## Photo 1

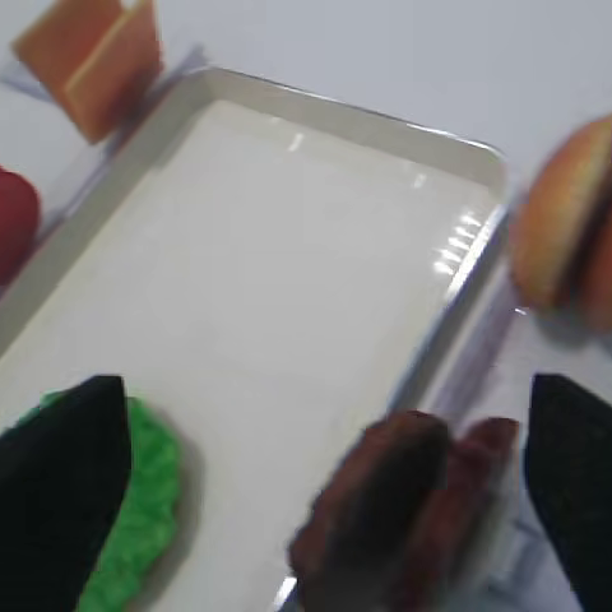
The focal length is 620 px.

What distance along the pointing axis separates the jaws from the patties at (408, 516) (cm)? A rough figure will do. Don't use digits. Seven centimetres
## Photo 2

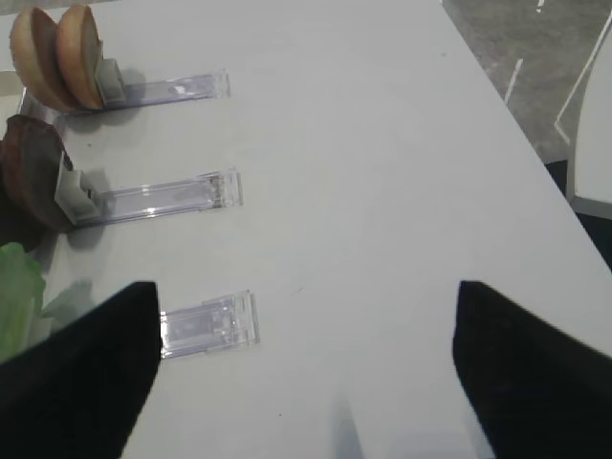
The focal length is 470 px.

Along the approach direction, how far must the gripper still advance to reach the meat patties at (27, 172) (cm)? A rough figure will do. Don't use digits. Twenty-one centimetres
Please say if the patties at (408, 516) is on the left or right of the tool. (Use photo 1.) Right
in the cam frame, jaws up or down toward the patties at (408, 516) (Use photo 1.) Down
